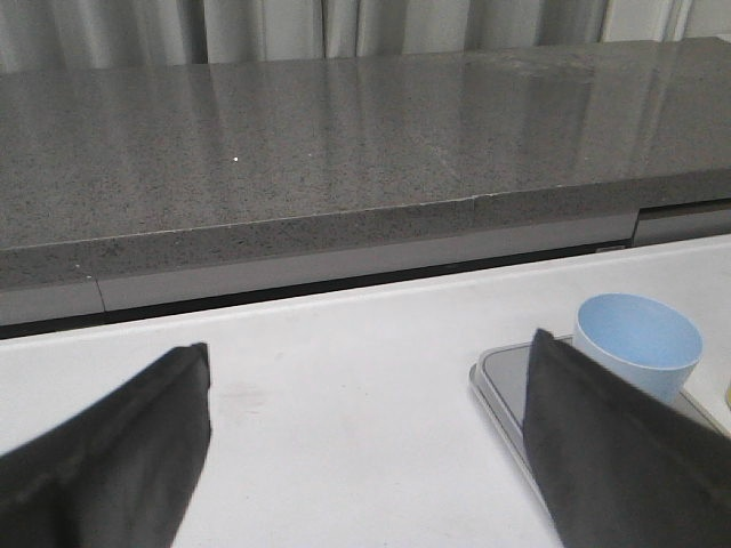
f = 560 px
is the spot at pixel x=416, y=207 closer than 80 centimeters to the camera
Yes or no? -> Yes
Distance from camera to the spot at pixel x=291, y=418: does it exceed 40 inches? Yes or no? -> No
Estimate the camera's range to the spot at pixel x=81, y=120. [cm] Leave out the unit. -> 76.6
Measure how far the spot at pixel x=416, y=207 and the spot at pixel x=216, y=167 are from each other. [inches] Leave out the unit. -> 9.3
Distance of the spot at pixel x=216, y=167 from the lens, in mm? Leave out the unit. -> 633
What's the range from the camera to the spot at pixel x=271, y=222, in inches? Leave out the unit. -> 20.9
